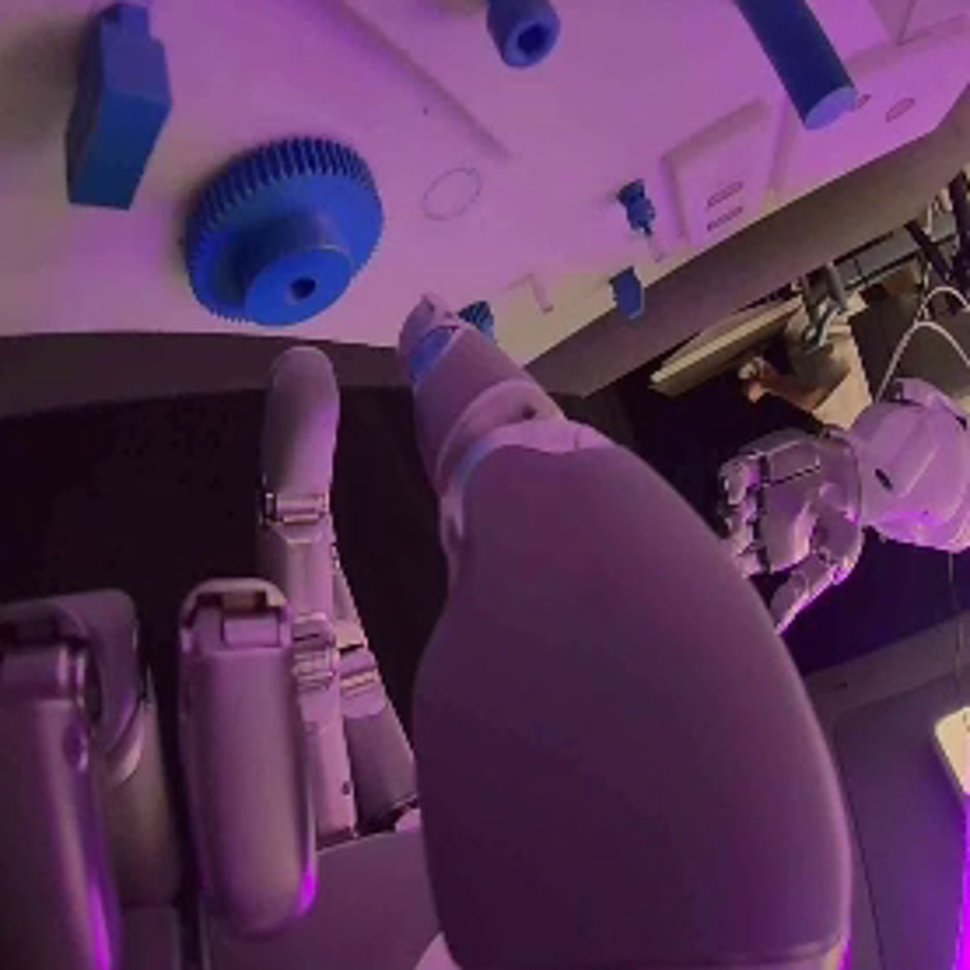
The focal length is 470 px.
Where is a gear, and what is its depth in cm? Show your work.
Location: (285, 229)
Opposite edges: (281, 141), (281, 327)
Apparent size = 327 - 141 = 186 px
Physical size ~ 4.7 cm
Distance from the camera = focal length * physical size / apparent size = 470 * 4.7 / 186 = 11.9 cm
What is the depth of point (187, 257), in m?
0.117
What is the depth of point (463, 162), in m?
0.142
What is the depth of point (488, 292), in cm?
24.5
